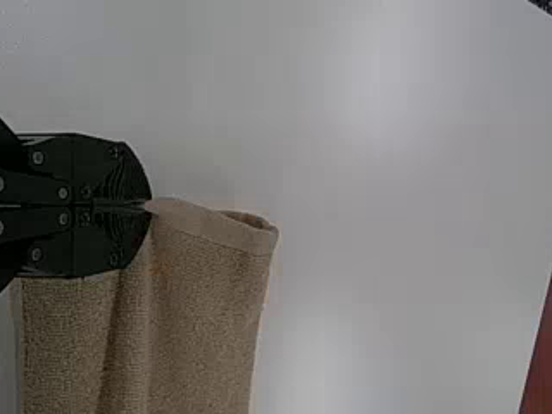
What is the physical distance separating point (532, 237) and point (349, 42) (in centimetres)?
32.9

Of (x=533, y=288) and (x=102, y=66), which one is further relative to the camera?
(x=533, y=288)

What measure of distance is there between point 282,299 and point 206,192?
0.104 m

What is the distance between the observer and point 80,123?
0.691 feet

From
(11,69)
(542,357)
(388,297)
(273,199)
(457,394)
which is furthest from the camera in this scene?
(542,357)

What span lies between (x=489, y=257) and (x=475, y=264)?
0.022 meters

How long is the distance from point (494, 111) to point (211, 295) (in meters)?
0.328

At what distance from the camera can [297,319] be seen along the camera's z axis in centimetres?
30.0

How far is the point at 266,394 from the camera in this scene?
0.298 m

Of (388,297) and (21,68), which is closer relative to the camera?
(21,68)

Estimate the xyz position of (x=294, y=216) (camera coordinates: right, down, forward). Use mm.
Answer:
(14, 7, 283)

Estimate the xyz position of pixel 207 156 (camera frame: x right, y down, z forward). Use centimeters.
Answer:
(-4.5, -3.4, 24.7)

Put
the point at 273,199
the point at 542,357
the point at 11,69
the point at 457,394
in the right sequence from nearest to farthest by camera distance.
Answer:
the point at 11,69
the point at 273,199
the point at 457,394
the point at 542,357

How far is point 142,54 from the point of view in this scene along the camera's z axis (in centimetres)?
21.9

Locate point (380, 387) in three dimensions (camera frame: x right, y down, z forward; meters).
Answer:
(0.100, 0.173, 0.357)

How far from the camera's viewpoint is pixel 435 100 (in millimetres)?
329

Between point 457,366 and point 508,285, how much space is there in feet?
0.359

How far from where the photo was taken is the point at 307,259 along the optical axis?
295 mm

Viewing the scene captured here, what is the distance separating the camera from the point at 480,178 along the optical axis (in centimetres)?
37.4

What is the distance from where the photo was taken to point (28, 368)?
7.95 inches

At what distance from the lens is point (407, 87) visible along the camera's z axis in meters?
0.313

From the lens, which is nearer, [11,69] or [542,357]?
[11,69]

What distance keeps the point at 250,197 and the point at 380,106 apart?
13.3 centimetres
